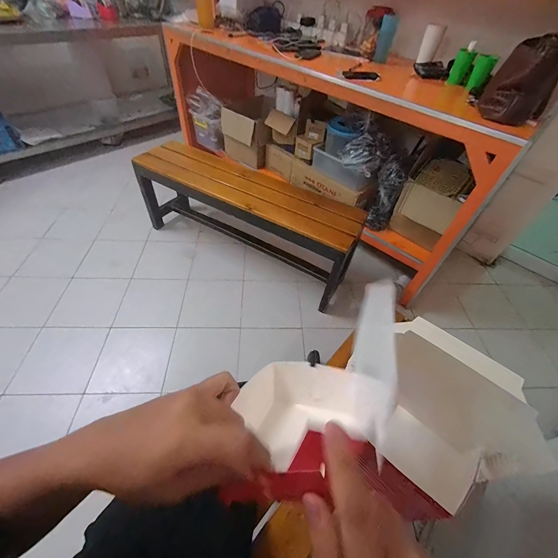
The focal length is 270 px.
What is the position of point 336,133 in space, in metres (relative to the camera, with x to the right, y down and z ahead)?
(0.307, -0.773, 1.456)

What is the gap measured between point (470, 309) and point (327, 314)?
824 millimetres

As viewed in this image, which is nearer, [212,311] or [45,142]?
[212,311]

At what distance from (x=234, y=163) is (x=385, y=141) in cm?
82.2

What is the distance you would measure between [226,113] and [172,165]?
67.8cm

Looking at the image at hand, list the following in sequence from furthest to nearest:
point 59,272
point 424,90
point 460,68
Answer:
point 59,272
point 424,90
point 460,68

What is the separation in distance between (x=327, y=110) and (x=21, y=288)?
190.0 centimetres

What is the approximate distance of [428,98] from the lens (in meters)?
1.254

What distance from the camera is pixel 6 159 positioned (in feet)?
6.229

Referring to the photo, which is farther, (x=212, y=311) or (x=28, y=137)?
(x=28, y=137)

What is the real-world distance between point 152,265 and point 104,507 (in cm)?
126.3

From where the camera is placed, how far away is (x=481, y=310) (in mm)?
1423

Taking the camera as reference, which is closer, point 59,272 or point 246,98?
point 59,272

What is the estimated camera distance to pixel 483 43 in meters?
1.172

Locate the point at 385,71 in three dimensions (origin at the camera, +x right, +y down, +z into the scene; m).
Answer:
(0.512, -1.000, 1.316)

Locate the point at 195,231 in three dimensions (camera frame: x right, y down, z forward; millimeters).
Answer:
(-524, -299, 1708)

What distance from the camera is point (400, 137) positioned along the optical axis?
1.440m

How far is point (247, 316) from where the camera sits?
138.4 centimetres

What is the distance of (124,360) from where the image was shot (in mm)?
1173

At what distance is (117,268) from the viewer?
5.501ft

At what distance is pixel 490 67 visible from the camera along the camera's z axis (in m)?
1.028

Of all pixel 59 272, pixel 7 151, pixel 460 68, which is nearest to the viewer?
pixel 460 68

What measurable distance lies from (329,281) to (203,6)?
5.027 feet
